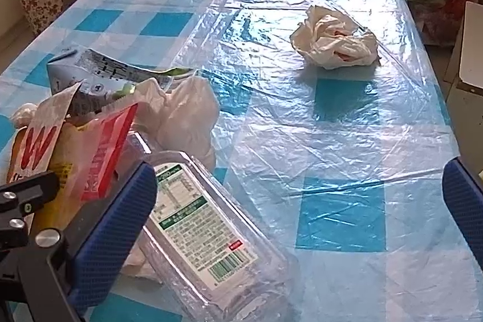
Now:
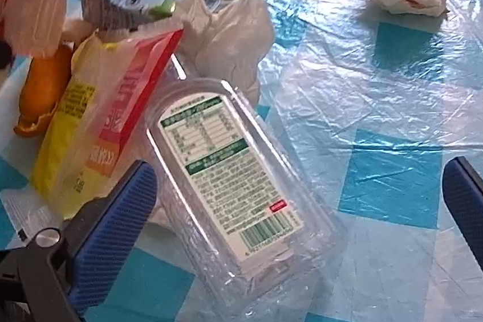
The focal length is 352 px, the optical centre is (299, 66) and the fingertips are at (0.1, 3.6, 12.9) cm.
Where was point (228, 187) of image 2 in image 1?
[195, 235]
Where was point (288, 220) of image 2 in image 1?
[244, 255]
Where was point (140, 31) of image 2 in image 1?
[104, 110]
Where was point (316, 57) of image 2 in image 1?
[263, 119]
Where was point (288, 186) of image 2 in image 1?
[245, 231]
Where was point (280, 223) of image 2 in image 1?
[239, 258]
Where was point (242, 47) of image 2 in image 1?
[193, 121]
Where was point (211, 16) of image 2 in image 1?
[165, 97]
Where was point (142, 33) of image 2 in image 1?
[106, 112]
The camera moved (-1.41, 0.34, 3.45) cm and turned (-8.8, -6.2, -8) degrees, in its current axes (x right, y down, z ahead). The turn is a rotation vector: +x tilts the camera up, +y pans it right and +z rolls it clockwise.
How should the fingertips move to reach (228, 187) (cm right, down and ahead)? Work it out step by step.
Match in image 1: (195, 235)
Lens distortion: too large to triangulate
Depth by eye ≈ 12.3 cm
Right of the camera ≈ -2.6 cm
Down from the camera ≈ 4.5 cm
Offset = (right, down, depth) - fingertips = (-2.6, 4.5, 12.3) - (0.1, 3.6, 12.9) = (-2.7, 0.9, -0.6) cm
If I closed now, would that point be between the fingertips? maybe
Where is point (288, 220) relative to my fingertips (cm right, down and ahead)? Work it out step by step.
Match in image 1: (244, 255)
Lens distortion: too large to triangulate
Depth by eye ≈ 11.4 cm
Right of the camera ≈ -0.4 cm
Down from the camera ≈ 5.4 cm
Offset = (right, down, depth) - fingertips = (-0.4, 5.4, 11.4) - (0.1, 3.6, 12.9) = (-0.5, 1.8, -1.5) cm
If I closed now, would that point be between the fingertips? maybe
